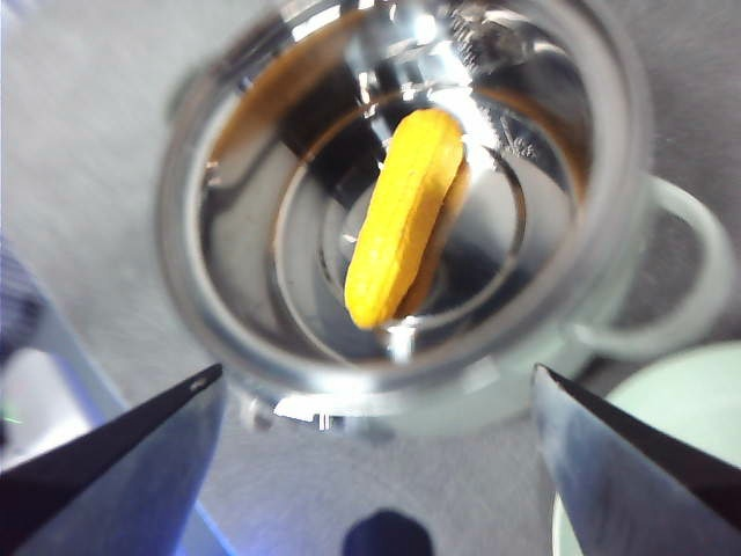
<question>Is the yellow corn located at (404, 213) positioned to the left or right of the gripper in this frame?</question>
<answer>Right.</answer>
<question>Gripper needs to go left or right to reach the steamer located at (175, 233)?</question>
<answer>Left.</answer>
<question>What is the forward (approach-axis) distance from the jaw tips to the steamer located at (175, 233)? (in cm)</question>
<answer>13.7 cm.</answer>
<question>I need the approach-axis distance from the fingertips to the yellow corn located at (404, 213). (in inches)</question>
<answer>6.6 in.</answer>
